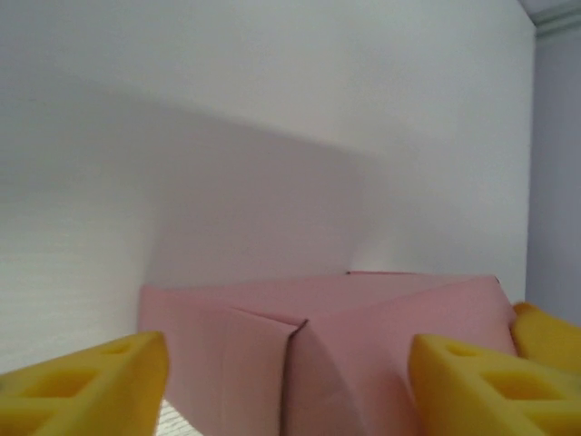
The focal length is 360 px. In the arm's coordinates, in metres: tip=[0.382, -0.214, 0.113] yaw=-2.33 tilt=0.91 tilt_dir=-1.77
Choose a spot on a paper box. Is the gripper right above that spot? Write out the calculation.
Paper box: pixel (381, 318)
Spot straight below the gripper: (294, 350)
Error right in the picture ≈ 0.029 m
Error up in the picture ≈ 0.004 m
Picture right, in the arm's axes = (cos(yaw), sin(yaw)) = (cos(-2.33), sin(-2.33)) = (-0.688, -0.725)
Picture up, in the arm's axes = (-sin(yaw), cos(yaw)) = (0.725, -0.688)
Move = error right · picture right + error up · picture up = 0.029 · (-0.688, -0.725) + 0.004 · (0.725, -0.688) = (-0.017, -0.024) m
Target = tip + move = (0.382, -0.214) + (-0.017, -0.024) = (0.365, -0.238) m
Distance to move = √((-0.017)² + (-0.024)²) = 0.029 m
Lined up (within 0.02 m)? 0.029 ≥ 0.02, so no
